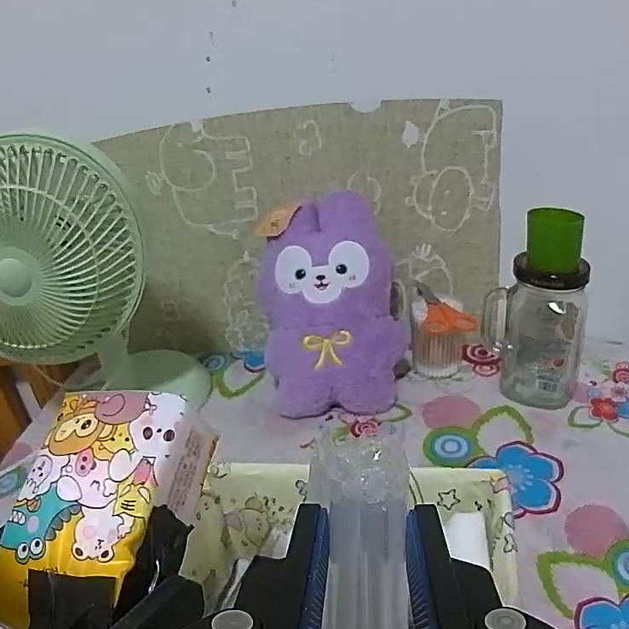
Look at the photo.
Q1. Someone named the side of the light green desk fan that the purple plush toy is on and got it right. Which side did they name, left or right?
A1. Right

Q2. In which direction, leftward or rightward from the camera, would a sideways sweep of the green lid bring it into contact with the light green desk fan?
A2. Leftward

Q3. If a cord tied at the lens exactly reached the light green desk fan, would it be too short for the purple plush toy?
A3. Yes

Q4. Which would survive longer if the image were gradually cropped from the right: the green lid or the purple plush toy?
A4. The purple plush toy

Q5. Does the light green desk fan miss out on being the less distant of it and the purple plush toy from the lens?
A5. No

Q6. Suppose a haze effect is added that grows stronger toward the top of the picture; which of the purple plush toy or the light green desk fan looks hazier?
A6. The light green desk fan

